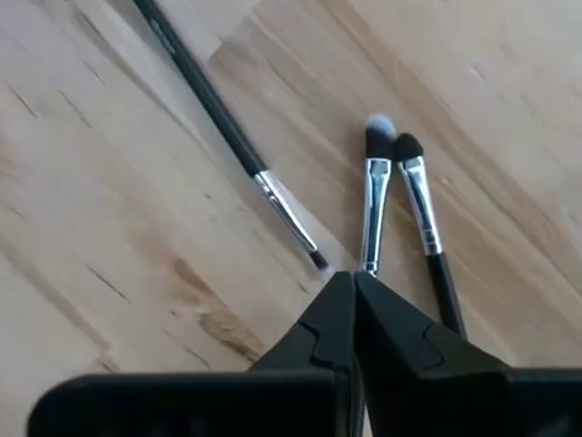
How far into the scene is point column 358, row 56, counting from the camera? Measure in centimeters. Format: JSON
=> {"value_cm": 12.2}
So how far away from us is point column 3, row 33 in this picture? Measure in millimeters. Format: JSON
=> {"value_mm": 141}
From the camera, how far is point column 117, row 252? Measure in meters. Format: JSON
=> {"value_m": 0.145}
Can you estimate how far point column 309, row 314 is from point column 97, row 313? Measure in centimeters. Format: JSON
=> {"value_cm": 10.4}
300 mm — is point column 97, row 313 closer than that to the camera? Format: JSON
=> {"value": true}
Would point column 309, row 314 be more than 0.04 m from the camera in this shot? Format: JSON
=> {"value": true}
